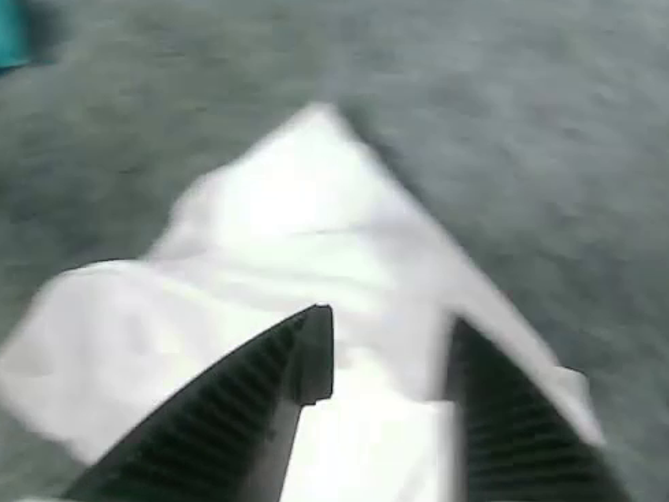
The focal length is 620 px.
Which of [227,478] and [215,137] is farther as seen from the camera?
[215,137]

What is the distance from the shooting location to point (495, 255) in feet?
0.748

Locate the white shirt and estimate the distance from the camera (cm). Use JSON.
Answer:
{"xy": [277, 240], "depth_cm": 22.8}

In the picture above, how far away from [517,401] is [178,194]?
0.161m

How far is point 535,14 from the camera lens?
8.75 inches

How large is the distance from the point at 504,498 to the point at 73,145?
20.0cm

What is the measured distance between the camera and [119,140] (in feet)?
0.746

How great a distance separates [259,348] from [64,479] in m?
0.160

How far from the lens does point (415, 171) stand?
0.744 ft

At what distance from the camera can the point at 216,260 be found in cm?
22.8

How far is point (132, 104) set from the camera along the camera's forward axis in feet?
0.743

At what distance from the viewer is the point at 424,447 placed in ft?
0.756

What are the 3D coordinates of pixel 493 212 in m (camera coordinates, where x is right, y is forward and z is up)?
(0.059, 0.227, 0.014)

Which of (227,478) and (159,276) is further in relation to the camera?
(159,276)

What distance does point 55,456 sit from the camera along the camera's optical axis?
0.236 m

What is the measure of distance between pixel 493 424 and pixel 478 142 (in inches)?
5.87

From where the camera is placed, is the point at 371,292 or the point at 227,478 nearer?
the point at 227,478

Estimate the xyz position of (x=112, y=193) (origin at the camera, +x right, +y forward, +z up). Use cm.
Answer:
(-8.0, 22.9, 2.1)
